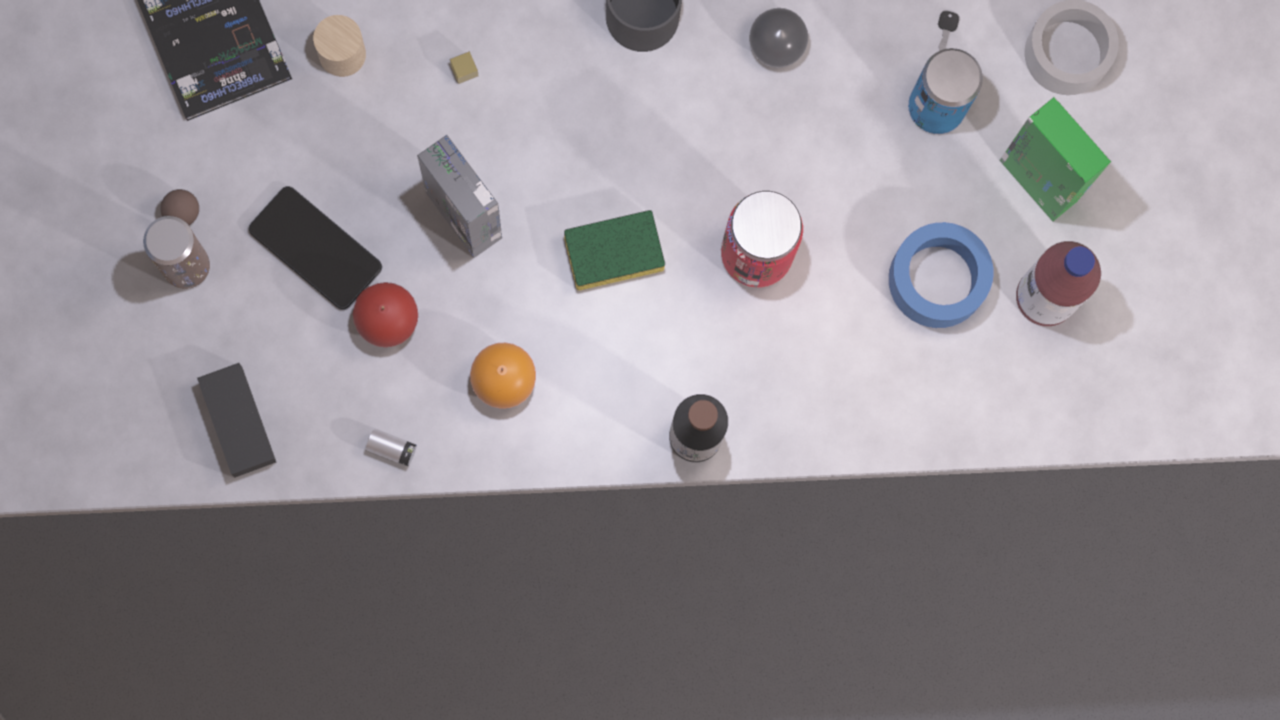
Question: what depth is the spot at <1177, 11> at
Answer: 2.85 m

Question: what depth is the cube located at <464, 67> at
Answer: 2.79 m

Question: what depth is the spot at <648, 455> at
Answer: 2.74 m

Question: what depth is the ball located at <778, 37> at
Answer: 2.76 m

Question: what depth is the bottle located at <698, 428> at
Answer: 2.59 m

